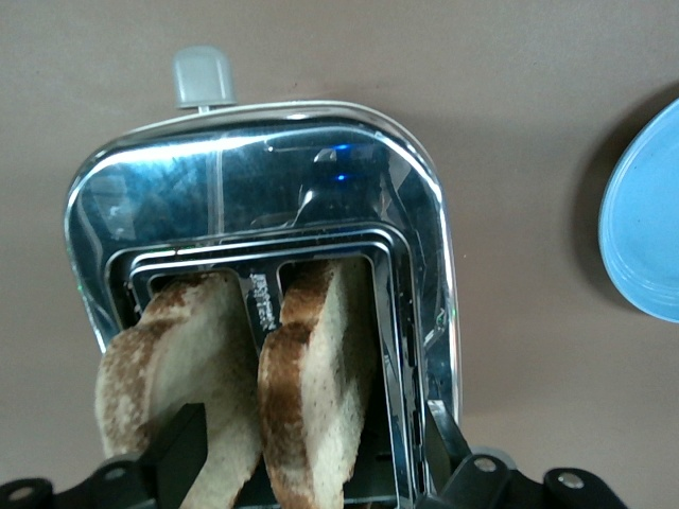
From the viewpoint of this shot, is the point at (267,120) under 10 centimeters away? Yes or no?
No
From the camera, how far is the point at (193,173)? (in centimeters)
14.4 centimeters
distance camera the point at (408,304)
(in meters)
0.160 meters
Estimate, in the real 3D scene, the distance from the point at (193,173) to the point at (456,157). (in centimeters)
22.7 centimeters
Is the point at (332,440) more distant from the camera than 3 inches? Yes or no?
Yes
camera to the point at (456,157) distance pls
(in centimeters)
31.7 centimeters
